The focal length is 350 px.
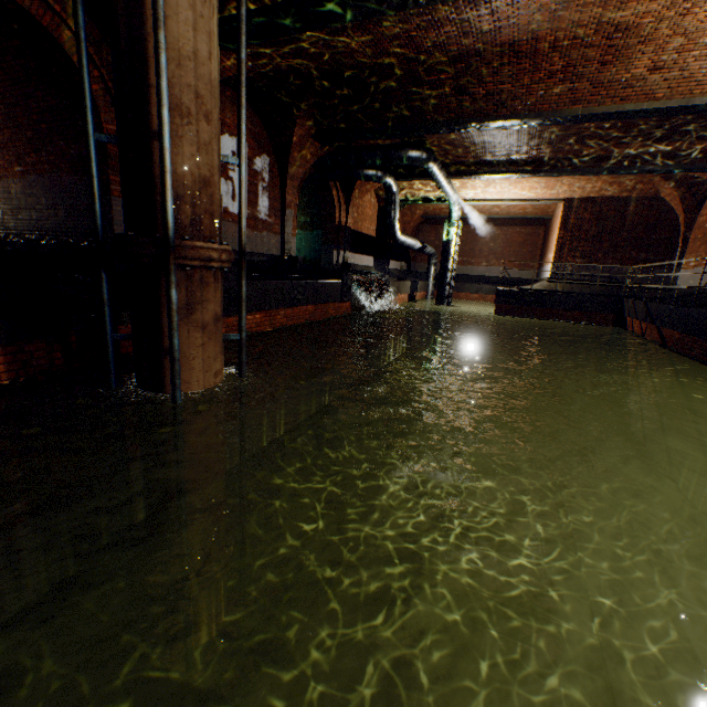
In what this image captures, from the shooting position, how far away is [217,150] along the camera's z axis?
399cm

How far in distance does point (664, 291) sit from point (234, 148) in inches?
729

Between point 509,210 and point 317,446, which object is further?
point 509,210

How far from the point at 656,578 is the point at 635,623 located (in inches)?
49.5

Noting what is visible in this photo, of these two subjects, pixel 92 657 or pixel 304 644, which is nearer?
pixel 92 657

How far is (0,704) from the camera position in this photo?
3996 millimetres

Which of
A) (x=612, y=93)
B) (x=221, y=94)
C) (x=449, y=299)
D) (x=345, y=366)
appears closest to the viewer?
(x=612, y=93)

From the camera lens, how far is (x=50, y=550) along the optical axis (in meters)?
4.84

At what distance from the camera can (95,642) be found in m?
4.77

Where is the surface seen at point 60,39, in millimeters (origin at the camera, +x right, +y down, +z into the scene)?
(-4900, -5251, 5906)

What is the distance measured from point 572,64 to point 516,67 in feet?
3.49

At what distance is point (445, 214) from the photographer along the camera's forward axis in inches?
938

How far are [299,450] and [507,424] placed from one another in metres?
9.04

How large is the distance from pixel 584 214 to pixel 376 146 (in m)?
11.1

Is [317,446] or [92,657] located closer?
[92,657]

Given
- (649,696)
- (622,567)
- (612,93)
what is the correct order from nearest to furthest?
1. (649,696)
2. (622,567)
3. (612,93)

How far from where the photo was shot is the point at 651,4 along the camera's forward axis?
558 cm

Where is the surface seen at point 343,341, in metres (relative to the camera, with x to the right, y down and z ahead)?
(-0.38, -0.42, 12.88)

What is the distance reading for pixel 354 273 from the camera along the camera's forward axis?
16.4 meters

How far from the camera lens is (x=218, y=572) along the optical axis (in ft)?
16.0

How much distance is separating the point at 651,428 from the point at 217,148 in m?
13.2

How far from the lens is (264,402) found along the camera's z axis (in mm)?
8945

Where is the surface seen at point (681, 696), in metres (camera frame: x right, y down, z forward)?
(4.48, 4.69, 4.83)
